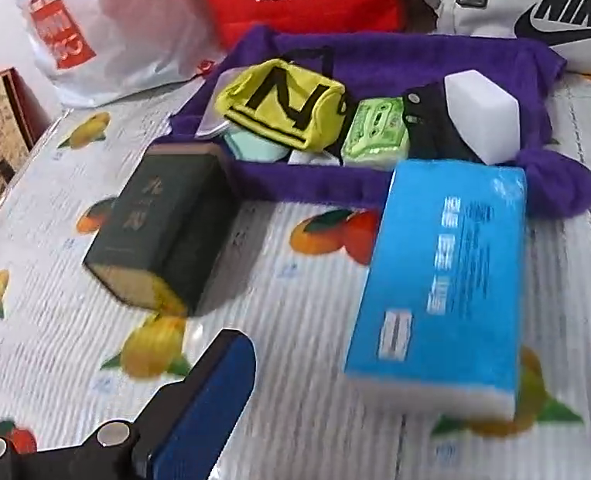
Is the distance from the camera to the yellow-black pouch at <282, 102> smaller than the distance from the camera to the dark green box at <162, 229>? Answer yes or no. no
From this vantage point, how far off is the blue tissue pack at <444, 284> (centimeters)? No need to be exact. Around 24 cm.
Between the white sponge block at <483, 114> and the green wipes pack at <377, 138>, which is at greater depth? The green wipes pack is further.
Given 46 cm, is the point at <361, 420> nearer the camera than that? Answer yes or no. yes
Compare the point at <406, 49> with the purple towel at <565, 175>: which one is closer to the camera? That's the purple towel at <565, 175>.
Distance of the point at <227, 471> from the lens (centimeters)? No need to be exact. Maybe 27 cm.
